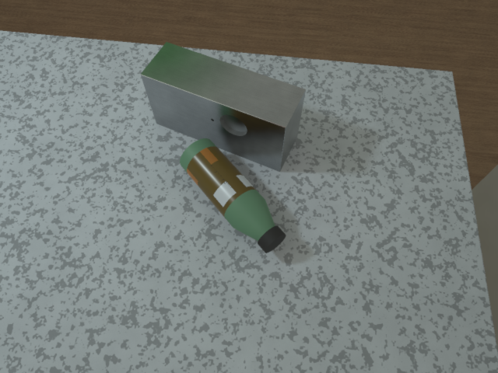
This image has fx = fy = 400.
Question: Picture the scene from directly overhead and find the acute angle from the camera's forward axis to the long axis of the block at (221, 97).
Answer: 65 degrees

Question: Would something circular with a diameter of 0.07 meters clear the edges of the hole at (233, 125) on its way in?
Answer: nope

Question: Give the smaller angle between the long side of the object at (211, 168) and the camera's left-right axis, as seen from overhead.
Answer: 52 degrees

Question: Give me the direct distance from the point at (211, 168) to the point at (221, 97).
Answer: 0.08 meters

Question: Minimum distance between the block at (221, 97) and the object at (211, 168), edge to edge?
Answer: 0.01 meters

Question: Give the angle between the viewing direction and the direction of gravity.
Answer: 29 degrees

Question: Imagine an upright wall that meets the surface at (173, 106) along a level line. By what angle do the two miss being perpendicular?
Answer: 90 degrees

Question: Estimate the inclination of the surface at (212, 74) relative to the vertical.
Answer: 90 degrees

